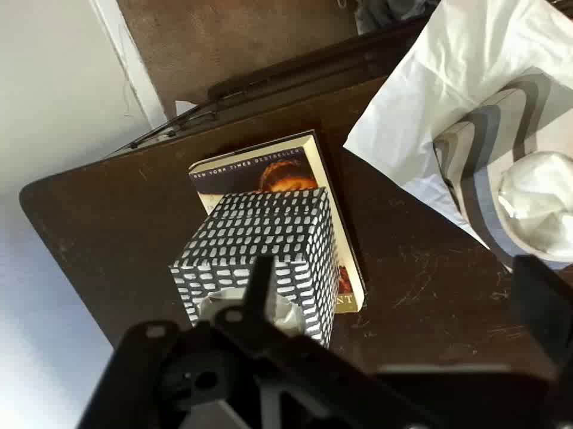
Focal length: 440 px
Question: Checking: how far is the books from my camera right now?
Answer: 438 mm.

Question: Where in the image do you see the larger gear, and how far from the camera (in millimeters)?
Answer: I can't see the larger gear here.

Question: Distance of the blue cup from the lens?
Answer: I don't see a blue cup.

